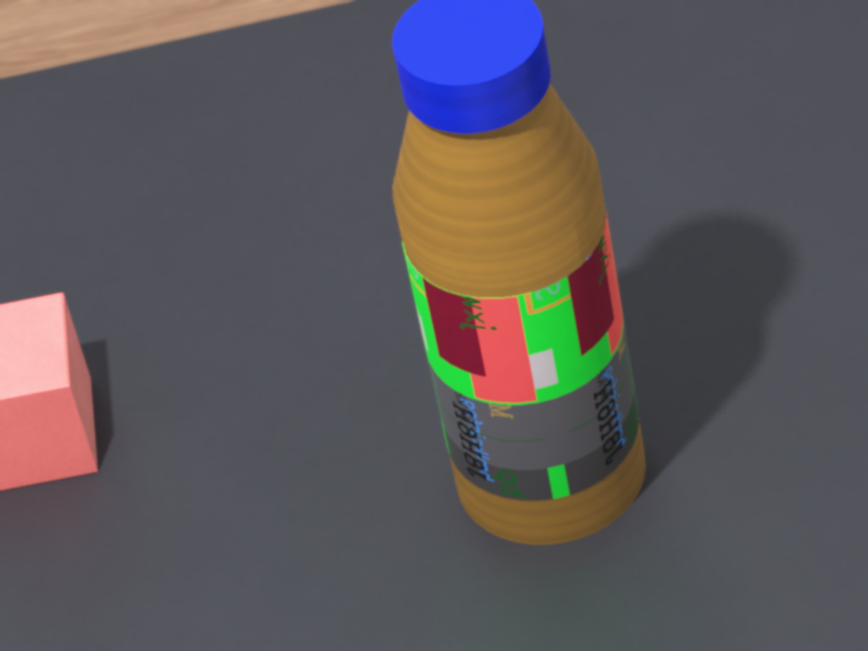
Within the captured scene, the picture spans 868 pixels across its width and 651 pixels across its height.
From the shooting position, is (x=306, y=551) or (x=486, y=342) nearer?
(x=486, y=342)

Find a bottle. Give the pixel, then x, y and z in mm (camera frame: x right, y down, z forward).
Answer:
(513, 275), at (16, -10, 724)

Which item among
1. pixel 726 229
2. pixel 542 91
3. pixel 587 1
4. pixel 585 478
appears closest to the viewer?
pixel 542 91

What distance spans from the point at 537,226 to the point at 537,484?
75mm

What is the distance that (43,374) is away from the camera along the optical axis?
80.2 centimetres

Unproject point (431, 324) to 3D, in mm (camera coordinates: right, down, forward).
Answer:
(-1, 0, 747)

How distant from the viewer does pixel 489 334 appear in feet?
2.418

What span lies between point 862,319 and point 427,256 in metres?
0.134

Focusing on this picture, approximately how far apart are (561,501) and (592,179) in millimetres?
83

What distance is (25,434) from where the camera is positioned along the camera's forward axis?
2.651 ft

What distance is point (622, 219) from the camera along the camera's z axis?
851mm

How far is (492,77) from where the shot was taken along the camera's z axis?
2.281 ft

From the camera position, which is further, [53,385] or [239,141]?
[239,141]

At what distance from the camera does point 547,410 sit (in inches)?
29.68

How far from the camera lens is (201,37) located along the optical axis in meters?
0.920

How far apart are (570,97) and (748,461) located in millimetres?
131

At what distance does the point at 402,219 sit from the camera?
0.730 meters

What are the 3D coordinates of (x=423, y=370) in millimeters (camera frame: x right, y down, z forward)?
(-2, 10, 827)
